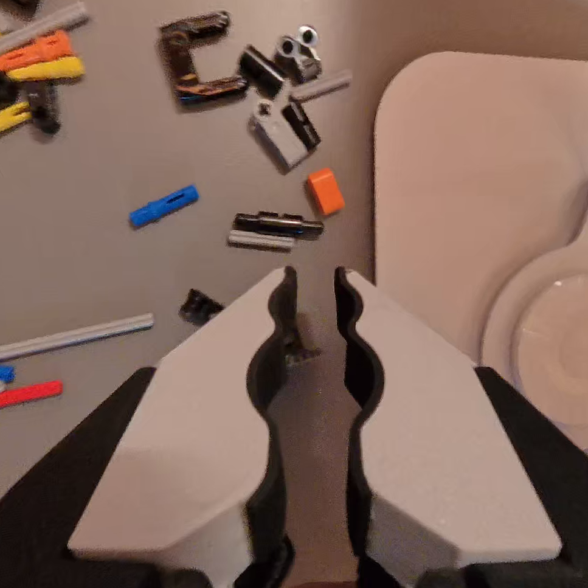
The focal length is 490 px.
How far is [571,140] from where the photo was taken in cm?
19.3

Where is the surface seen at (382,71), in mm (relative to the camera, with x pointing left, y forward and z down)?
(-33, 184, -81)

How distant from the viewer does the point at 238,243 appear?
0.179m

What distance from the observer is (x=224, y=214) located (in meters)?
0.178

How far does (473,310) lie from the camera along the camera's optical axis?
19.1 centimetres

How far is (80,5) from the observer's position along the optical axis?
16.2 cm

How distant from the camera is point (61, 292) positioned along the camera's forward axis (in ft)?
0.561

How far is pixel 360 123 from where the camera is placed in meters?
0.184

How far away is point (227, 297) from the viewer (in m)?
0.180

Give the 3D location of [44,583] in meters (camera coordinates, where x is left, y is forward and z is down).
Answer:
(0.030, 0.059, 0.035)

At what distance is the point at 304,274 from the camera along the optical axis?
0.184m
